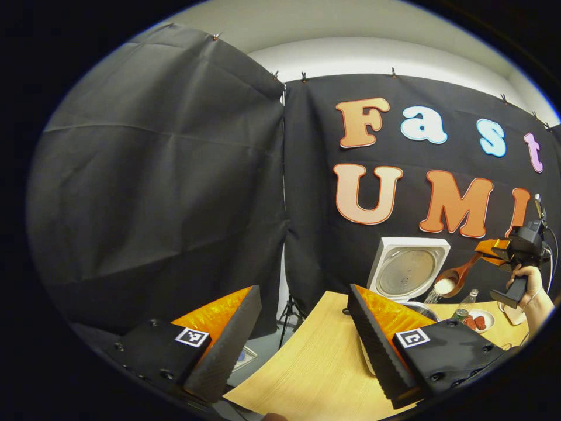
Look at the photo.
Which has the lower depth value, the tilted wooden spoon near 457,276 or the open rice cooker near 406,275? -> tilted wooden spoon
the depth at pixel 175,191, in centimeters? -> 47.8
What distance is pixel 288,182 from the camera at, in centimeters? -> 99.9
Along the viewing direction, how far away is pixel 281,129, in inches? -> 38.0
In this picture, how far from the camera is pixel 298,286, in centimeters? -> 105.2
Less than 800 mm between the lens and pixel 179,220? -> yes
